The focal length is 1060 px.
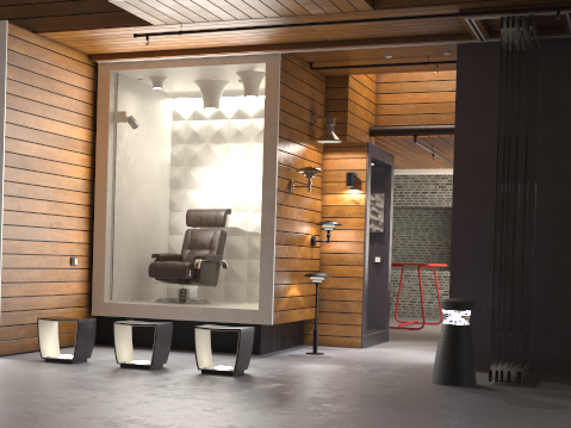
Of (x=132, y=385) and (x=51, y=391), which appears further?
(x=132, y=385)

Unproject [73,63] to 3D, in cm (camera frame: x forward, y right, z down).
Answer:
(1072, -216, -154)

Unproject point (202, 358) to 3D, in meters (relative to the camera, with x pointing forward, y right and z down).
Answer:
(8.82, -0.70, 1.21)

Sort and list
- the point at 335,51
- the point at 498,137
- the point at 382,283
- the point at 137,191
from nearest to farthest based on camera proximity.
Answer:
the point at 498,137 → the point at 335,51 → the point at 137,191 → the point at 382,283

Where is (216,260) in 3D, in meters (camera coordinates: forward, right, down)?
(11.64, -0.76, 0.51)

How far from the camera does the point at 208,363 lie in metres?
8.93

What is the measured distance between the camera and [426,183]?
1974cm

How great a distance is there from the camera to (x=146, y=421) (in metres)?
6.05

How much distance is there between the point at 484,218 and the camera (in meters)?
10.1

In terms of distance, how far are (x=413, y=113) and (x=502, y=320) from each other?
481 centimetres

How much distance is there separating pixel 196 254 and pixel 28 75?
3.09 m

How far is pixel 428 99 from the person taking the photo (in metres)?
13.3

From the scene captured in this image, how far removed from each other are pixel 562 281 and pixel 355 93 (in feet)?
12.2

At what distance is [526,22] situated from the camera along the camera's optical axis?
944 cm

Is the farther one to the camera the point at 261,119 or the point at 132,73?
the point at 261,119

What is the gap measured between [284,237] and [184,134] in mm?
2507

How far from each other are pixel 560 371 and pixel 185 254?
14.4ft

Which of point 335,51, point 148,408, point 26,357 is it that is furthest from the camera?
point 335,51

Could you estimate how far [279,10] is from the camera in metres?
9.03

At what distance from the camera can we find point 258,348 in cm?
1068

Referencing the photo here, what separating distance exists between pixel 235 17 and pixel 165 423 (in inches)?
173

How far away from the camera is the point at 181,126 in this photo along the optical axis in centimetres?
1266

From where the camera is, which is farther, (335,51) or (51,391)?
(335,51)
